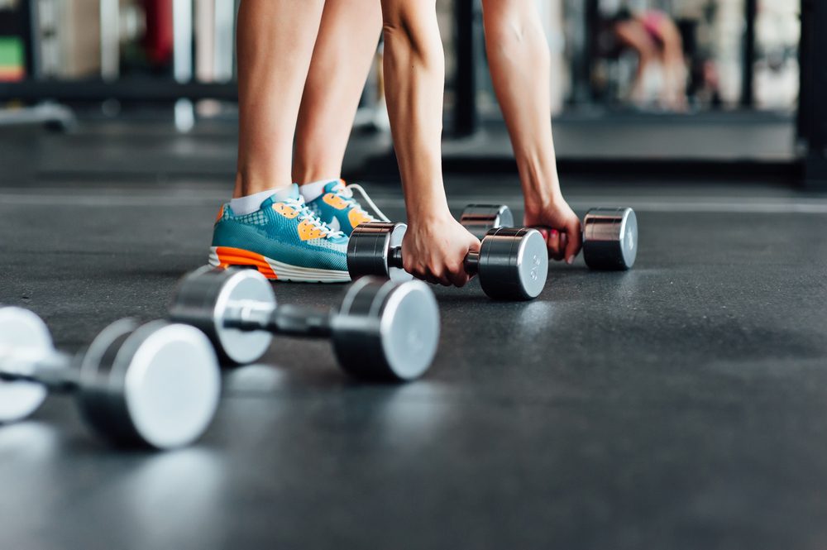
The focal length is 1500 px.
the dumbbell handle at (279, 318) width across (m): 0.03
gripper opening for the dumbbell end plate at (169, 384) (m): 0.11
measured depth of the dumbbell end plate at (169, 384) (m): 1.28
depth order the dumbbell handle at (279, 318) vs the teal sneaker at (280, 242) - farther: teal sneaker
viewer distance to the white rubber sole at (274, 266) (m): 1.99
